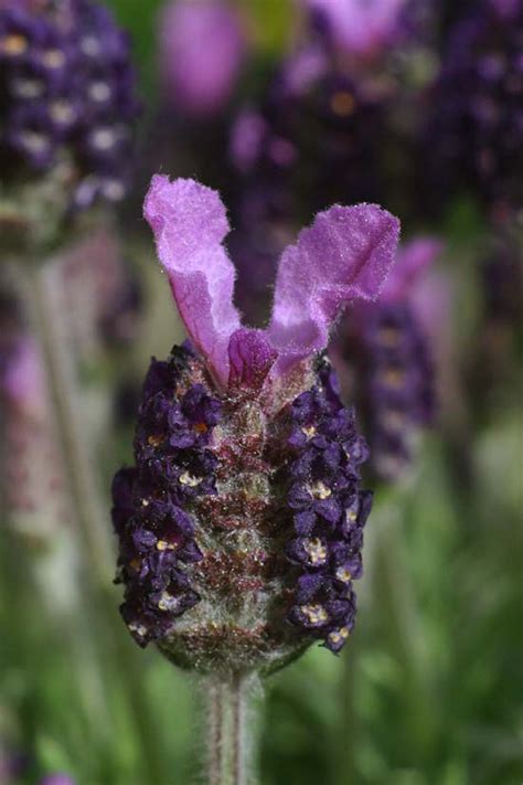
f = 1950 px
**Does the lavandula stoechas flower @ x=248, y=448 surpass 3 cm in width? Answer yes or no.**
No.

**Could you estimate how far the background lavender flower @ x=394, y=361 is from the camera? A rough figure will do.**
18 cm.

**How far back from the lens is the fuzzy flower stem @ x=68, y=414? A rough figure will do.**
19 cm.

